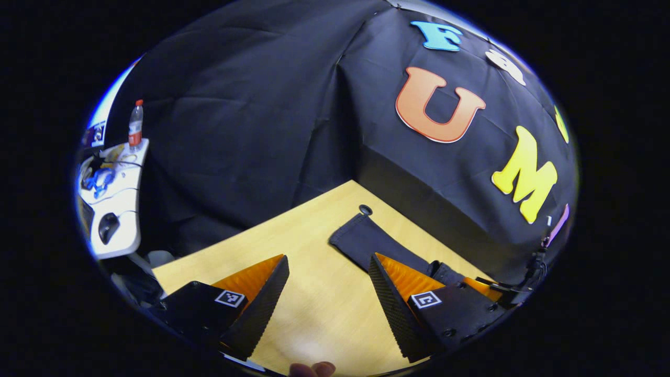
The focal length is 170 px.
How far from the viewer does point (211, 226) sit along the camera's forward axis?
71.4cm

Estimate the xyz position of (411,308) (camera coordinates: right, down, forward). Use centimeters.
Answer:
(4.5, 7.8, 6.7)

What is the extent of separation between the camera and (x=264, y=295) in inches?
3.42

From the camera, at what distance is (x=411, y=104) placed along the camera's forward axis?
0.460 metres

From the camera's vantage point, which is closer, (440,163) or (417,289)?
(417,289)

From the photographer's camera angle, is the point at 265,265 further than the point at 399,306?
Yes

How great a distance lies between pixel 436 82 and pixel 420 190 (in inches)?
17.79

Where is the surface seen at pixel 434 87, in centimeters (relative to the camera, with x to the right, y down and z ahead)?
(34.2, -40.1, 38.7)

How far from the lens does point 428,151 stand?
0.484m

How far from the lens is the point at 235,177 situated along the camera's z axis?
683 millimetres

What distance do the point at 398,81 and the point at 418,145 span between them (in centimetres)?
27.8

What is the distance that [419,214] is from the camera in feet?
1.864

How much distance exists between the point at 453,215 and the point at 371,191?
34.2 centimetres

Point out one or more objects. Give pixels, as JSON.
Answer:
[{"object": "counter", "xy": [272, 236]}, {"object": "jeans", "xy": [366, 241]}]

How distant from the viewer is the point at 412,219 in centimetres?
59.0

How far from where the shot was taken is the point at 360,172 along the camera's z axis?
2.143ft

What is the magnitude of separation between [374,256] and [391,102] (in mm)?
574

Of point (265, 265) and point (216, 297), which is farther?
point (265, 265)
